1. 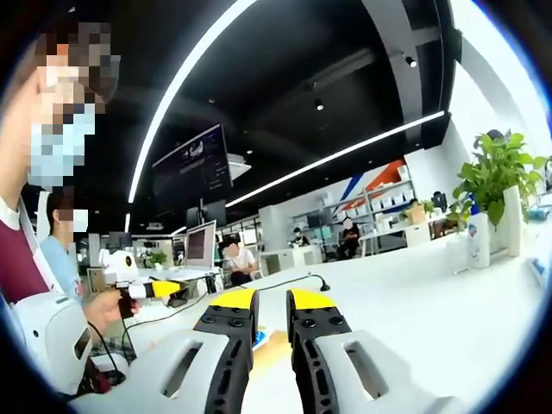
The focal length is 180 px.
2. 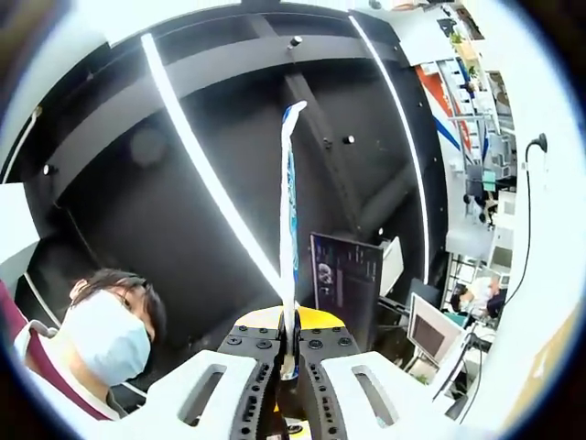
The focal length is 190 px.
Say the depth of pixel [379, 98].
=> 2.98 metres
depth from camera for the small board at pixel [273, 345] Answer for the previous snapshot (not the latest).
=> 0.27 metres
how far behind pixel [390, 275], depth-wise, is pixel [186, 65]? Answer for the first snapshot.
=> 0.72 metres
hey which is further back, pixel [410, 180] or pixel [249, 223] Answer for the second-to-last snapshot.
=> Pixel [249, 223]
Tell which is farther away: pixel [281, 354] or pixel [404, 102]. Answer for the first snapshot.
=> Pixel [404, 102]
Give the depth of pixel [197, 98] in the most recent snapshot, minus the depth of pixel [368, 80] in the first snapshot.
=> -0.61 metres
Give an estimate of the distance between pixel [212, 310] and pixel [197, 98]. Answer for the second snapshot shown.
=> 2.70 metres
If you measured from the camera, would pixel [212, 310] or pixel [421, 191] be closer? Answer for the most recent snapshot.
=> Pixel [212, 310]
